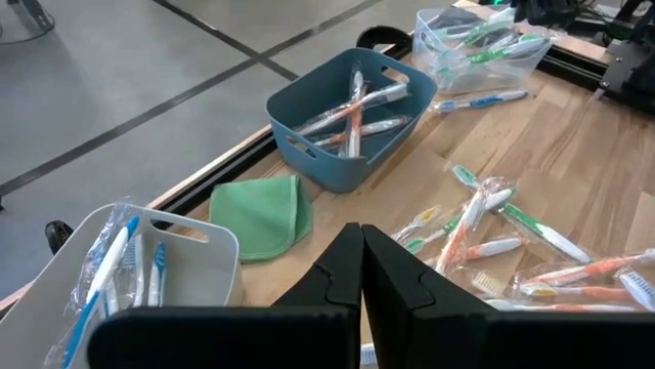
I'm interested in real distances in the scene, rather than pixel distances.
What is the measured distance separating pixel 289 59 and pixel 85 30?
4.811 feet

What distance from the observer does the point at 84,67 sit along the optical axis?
2.012 metres

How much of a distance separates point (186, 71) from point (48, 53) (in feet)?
3.000

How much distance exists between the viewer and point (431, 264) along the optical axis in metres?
0.350

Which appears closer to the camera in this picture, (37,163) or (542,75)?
(542,75)

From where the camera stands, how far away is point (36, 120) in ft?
5.516

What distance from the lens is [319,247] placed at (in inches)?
14.24

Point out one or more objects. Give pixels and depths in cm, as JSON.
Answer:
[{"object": "green cloth", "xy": [261, 214], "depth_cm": 36.4}]

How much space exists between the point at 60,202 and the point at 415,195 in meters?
1.560

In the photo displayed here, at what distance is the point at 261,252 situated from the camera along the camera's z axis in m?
0.347

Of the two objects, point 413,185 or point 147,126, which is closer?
point 413,185

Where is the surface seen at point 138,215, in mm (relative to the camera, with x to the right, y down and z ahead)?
(-165, 25, 285)

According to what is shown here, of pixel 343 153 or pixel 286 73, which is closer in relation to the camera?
pixel 343 153

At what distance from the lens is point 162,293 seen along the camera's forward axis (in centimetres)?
29.3

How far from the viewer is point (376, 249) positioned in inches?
3.31

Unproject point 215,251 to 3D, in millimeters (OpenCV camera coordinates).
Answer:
(-104, 59, 303)

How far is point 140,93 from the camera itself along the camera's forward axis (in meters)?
1.869

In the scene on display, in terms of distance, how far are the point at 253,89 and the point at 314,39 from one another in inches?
27.94
